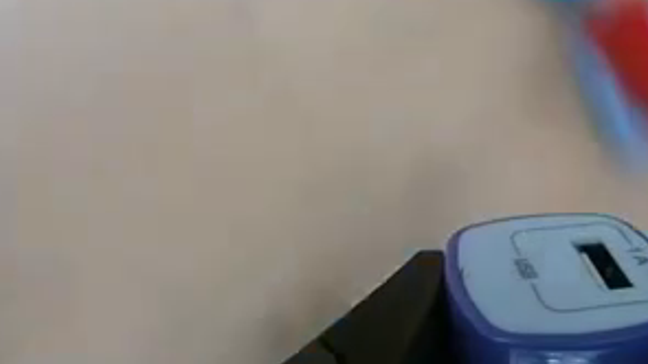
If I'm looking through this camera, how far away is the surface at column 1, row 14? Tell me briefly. It's about 270 millimeters away.
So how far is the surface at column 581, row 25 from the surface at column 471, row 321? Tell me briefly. About 240 millimeters apart.
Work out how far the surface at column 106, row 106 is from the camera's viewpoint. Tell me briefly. Depth: 276 millimeters.
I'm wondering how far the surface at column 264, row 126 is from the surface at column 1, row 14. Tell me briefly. Estimated: 95 millimeters.
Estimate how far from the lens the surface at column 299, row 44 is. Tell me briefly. Roughly 280 millimeters from the viewpoint.
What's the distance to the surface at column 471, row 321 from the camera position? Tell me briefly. Maybe 81 millimeters.
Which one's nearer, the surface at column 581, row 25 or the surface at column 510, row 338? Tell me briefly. The surface at column 510, row 338 is nearer.
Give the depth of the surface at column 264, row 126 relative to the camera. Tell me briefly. I'd estimate 282 millimeters.
